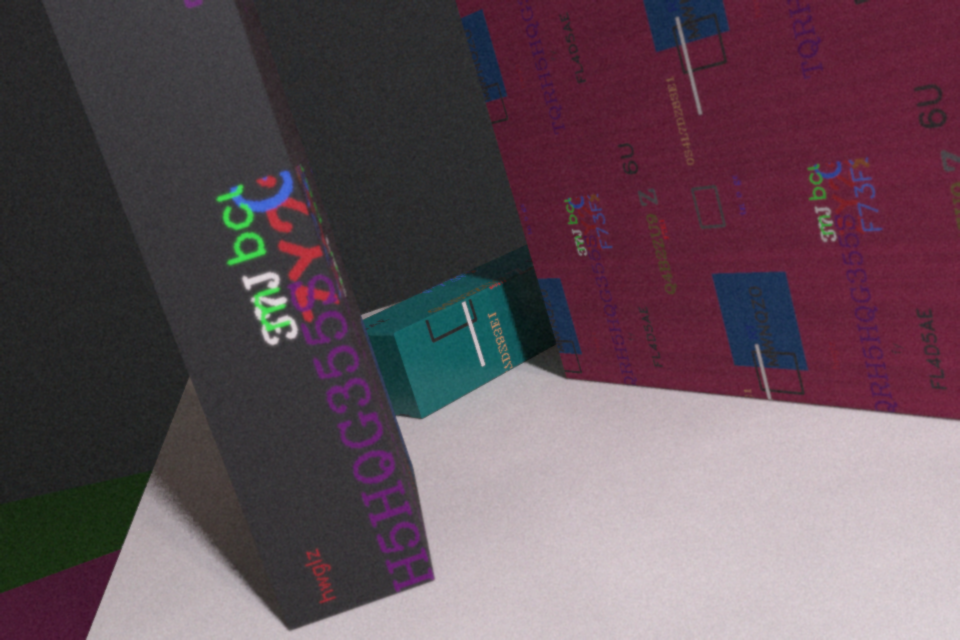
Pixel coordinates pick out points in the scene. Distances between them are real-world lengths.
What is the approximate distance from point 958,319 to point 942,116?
50 mm

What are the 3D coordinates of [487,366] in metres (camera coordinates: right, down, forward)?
(0.003, 0.019, 0.392)

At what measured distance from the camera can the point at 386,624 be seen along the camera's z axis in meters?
0.23

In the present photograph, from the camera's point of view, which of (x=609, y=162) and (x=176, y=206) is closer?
(x=176, y=206)

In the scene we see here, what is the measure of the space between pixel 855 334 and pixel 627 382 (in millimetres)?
98

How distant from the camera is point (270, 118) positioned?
21.5 centimetres

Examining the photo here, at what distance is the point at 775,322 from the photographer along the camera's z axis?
0.28 meters

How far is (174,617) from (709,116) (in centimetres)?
20.8

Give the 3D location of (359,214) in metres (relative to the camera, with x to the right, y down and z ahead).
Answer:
(-0.450, -0.394, 3.510)

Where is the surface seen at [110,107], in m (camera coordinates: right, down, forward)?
(-0.082, -0.047, 0.210)

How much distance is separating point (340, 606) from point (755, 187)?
159 millimetres

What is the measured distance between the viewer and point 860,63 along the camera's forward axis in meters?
0.23

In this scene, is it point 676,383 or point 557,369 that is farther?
point 557,369

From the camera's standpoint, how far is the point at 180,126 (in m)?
0.21

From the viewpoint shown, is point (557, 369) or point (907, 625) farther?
point (557, 369)

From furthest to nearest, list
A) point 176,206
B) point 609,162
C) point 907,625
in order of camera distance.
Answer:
point 609,162, point 176,206, point 907,625

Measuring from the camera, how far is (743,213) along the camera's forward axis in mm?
269

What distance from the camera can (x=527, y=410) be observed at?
1.135 ft

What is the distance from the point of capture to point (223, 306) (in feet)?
0.73

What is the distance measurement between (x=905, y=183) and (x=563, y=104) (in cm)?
11.8

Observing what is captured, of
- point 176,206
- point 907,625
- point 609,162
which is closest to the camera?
point 907,625

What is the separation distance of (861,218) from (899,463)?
0.204 ft

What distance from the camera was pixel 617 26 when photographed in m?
0.28
